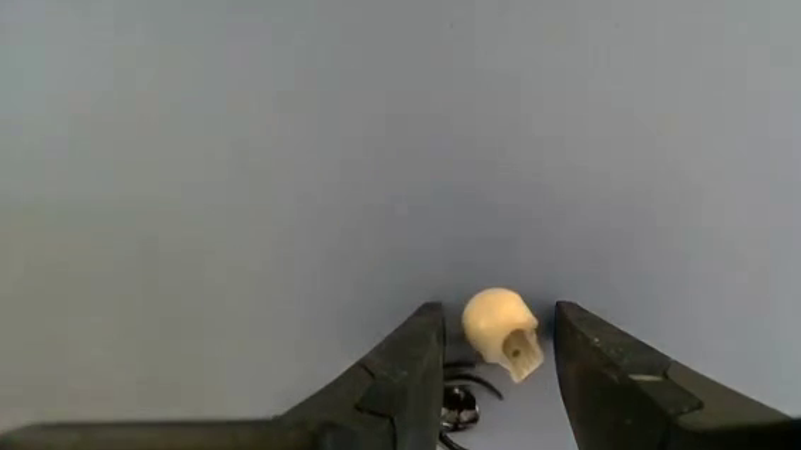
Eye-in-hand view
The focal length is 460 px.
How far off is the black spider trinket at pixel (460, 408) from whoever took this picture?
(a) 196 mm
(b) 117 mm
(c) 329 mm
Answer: b
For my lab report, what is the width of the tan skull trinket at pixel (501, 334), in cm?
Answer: 2.1 cm
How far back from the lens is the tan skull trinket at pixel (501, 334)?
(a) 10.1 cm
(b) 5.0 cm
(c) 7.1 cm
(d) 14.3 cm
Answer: a
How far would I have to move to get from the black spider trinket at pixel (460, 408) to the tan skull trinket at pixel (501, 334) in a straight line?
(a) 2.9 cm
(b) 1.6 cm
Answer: a
